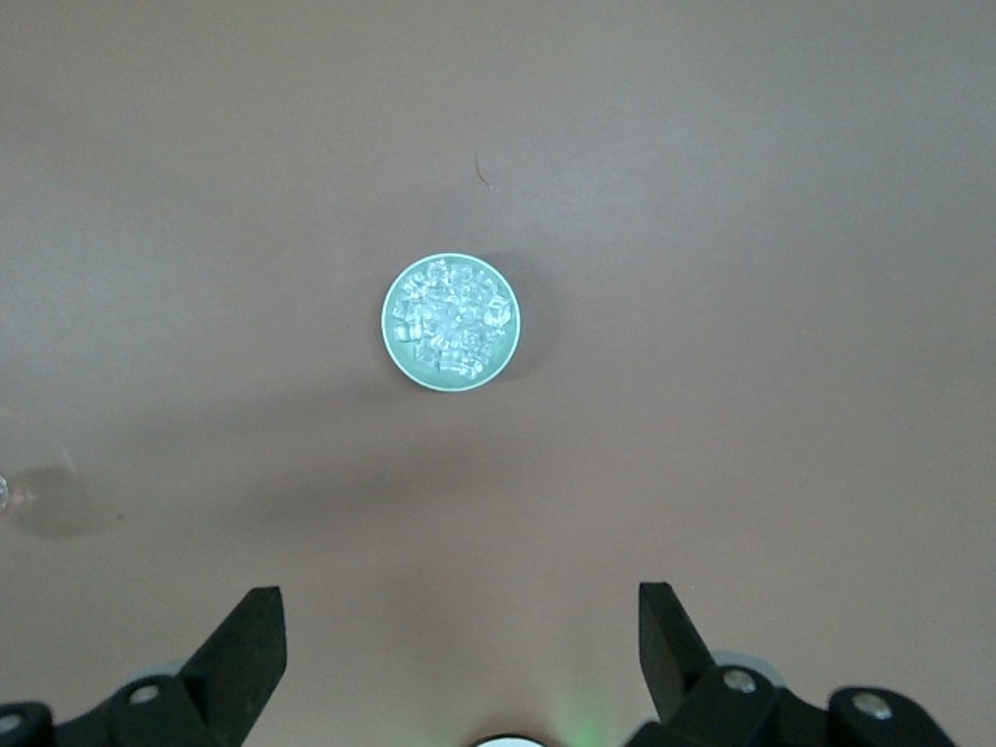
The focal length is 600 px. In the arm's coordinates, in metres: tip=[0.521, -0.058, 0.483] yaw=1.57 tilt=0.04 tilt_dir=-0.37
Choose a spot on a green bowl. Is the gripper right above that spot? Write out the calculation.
Green bowl: at (427, 374)
Going straight down, the gripper lands at: (492, 369)
Error right in the picture: about -0.066 m
Error up in the picture: about -0.006 m
Picture right, in the arm's axes = (cos(yaw), sin(yaw)) = (cos(1.57), sin(1.57)) = (0.001, 1.000)
Picture up, in the arm's axes = (-sin(yaw), cos(yaw)) = (-1.000, 0.001)
Move = error right * picture right + error up * picture up = -0.066 * (0.001, 1.000) + (-0.006) * (-1.000, 0.001) = (0.006, -0.066) m
Goal = tip + move = (0.521, -0.058) + (0.006, -0.066) = (0.527, -0.124) m
Length of the move = sqrt(0.006^2 + (-0.066)^2) = 0.066 m
Lined up (within 0.02 m)? 0.066 >= 0.02, so no
